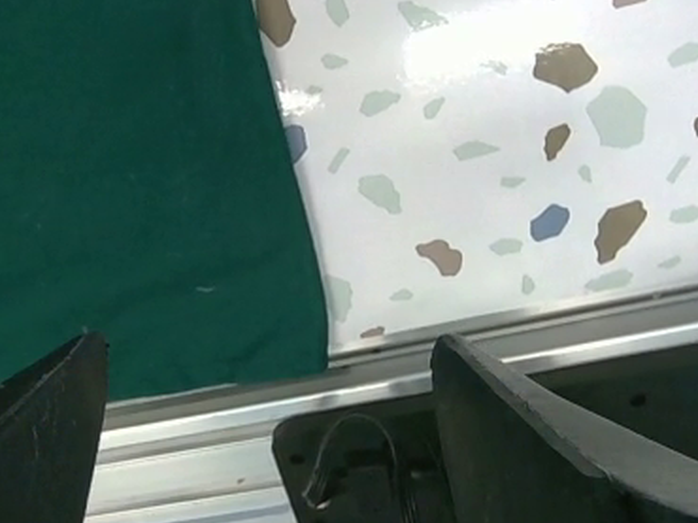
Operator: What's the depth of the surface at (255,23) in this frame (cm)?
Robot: 24.2
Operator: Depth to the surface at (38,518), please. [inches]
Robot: 4.0
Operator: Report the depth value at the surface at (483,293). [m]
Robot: 0.296
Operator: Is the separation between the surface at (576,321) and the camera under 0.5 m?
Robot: yes
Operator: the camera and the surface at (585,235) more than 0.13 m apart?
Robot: yes
